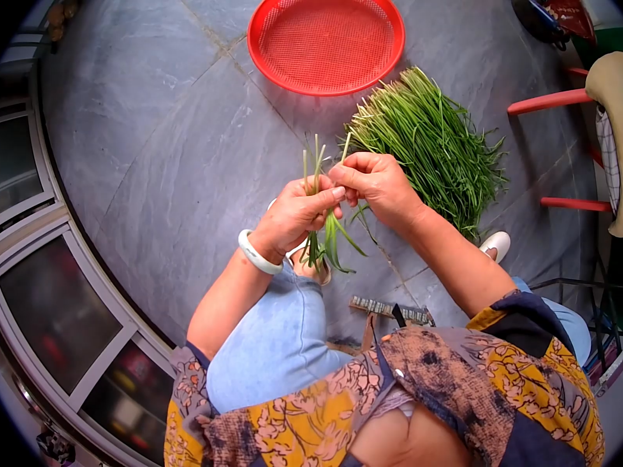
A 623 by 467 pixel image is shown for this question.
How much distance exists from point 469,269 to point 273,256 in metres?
0.258

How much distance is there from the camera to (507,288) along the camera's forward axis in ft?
0.759

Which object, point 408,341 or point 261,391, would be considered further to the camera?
point 408,341

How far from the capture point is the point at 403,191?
26.7 cm

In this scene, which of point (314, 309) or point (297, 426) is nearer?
point (297, 426)

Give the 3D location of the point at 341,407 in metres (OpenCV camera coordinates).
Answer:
(0.023, 0.146, 0.161)

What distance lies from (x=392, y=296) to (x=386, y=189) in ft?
1.553

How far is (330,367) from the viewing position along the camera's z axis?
228 millimetres

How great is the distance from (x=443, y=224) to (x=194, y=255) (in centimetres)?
65.2

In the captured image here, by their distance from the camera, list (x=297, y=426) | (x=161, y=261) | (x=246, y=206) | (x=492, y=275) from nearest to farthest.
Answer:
(x=297, y=426)
(x=492, y=275)
(x=246, y=206)
(x=161, y=261)

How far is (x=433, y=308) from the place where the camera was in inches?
26.08

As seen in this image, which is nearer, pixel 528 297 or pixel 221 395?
pixel 221 395

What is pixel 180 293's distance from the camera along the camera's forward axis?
70.6cm

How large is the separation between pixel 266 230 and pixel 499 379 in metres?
0.311

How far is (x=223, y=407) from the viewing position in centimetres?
16.2

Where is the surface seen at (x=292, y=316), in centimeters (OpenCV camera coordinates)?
(-2.3, 9.5, 26.2)

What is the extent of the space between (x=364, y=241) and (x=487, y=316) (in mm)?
390

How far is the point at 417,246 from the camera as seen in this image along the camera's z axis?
0.292m

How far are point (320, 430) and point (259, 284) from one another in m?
0.204

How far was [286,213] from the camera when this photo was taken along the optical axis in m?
0.293

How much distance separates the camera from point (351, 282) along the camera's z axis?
64.8 centimetres

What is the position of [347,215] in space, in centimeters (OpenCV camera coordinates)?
(8.9, -4.3, 58.0)

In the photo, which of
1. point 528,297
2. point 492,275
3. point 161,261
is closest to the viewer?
point 528,297
